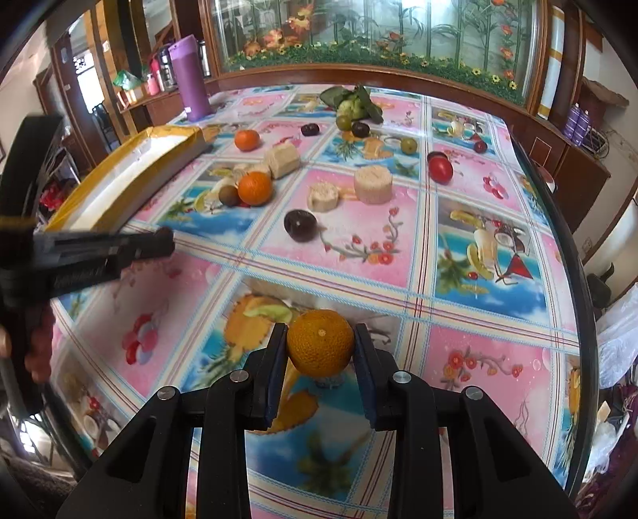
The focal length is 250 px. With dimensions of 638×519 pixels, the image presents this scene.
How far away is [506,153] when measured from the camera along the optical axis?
0.31 metres

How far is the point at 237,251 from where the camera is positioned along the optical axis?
0.20 metres

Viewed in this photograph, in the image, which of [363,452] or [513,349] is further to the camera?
[513,349]

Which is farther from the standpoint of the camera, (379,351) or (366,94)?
(366,94)

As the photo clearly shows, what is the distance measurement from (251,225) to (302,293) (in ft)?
0.29

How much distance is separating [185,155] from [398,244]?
30.8 centimetres

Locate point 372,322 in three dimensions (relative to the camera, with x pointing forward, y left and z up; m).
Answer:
(0.158, -0.037, -0.037)

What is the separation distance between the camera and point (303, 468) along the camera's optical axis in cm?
10.3

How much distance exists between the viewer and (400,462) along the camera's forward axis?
0.05 m

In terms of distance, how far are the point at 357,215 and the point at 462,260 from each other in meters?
0.10

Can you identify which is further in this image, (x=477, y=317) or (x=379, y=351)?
(x=477, y=317)

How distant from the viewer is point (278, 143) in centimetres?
31.4

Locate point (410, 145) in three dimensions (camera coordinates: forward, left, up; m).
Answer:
(0.274, -0.120, 0.156)

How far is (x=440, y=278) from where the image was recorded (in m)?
0.17

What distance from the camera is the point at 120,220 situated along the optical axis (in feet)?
0.75

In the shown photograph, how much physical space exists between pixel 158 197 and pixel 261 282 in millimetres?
213

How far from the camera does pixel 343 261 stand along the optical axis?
0.19 metres

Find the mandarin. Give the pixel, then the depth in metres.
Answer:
(321, 343), 0.101 metres
